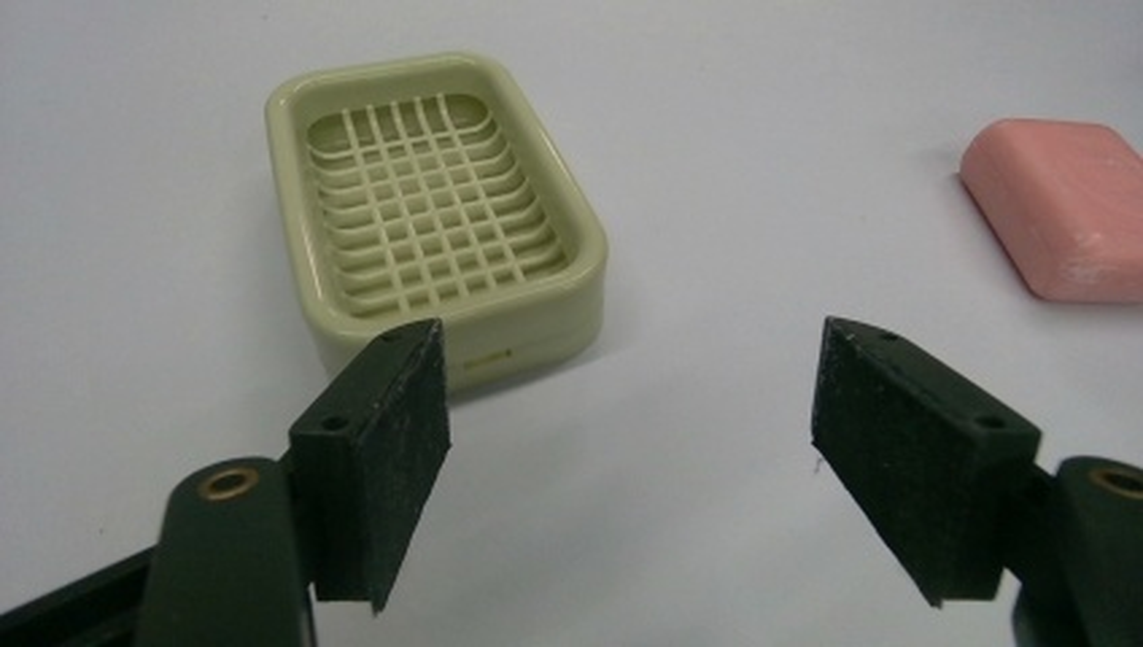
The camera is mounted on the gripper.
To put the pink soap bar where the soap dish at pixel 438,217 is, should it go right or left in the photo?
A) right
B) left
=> B)
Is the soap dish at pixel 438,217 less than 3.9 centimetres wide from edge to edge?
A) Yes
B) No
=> B)
